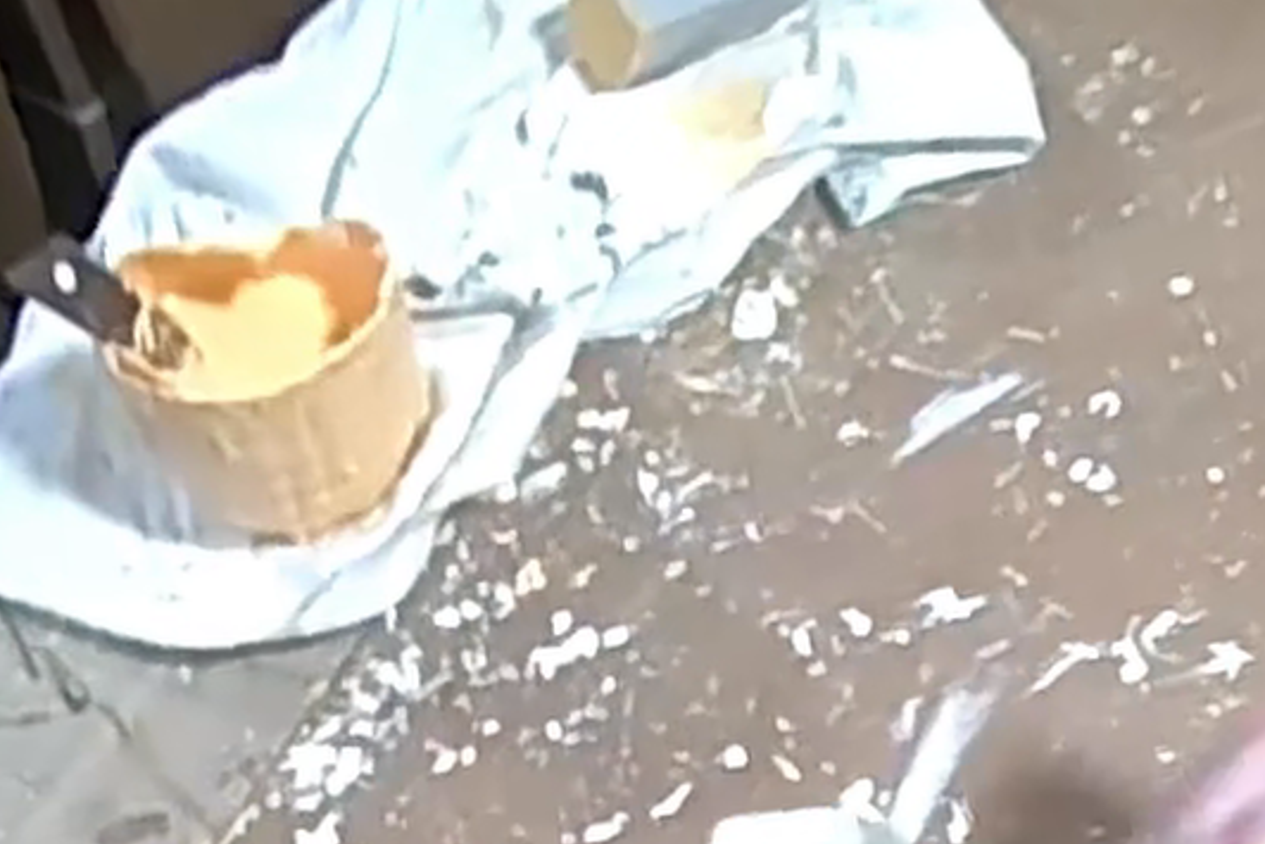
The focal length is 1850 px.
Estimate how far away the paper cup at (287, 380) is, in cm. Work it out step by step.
Endpoints: (111, 378), (430, 378)
Real size ≈ 6.9 cm
Apparent size = 430 - 111 = 319 px
Distance = focal length × real size / apparent size = 1850 × 6.9 / 319 = 40.0 cm
